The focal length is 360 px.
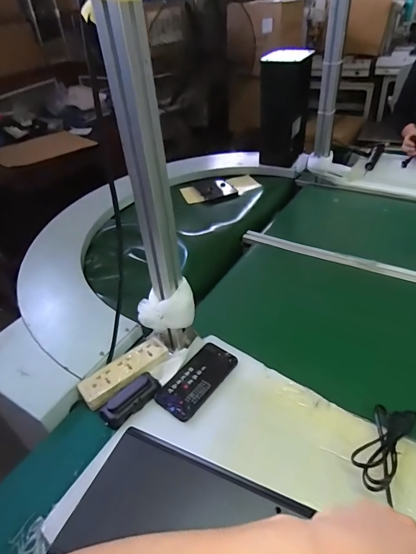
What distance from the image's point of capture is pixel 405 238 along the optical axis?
3.944 ft

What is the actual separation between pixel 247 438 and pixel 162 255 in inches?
12.58

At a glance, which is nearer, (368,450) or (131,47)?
(131,47)

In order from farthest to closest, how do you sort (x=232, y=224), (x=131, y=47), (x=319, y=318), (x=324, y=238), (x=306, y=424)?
(x=324, y=238) → (x=232, y=224) → (x=319, y=318) → (x=306, y=424) → (x=131, y=47)

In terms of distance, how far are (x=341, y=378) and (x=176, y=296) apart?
0.405 metres

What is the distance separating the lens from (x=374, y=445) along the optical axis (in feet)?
1.756

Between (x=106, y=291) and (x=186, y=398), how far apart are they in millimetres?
450

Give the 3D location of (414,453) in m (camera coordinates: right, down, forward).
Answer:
(0.308, 0.264, 0.544)

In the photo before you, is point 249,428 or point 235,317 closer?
point 249,428

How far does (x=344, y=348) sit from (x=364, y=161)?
0.892 m

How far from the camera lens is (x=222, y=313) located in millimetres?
831

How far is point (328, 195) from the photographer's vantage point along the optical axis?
4.216 feet

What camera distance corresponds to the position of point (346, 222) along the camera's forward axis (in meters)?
1.284

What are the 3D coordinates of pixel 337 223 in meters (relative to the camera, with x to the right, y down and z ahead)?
(0.463, -0.190, 1.299)

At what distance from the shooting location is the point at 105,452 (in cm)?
57.2

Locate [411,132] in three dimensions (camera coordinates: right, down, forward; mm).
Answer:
(828, -590, 1481)

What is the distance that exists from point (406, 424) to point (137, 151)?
568 millimetres

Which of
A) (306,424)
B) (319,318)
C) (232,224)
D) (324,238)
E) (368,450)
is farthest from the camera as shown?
(324,238)

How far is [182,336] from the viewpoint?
28.15 inches

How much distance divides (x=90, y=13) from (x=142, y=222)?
26.1 cm

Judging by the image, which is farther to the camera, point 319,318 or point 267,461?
point 319,318

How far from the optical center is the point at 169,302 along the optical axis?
64.2 cm

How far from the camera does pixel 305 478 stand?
1.712ft
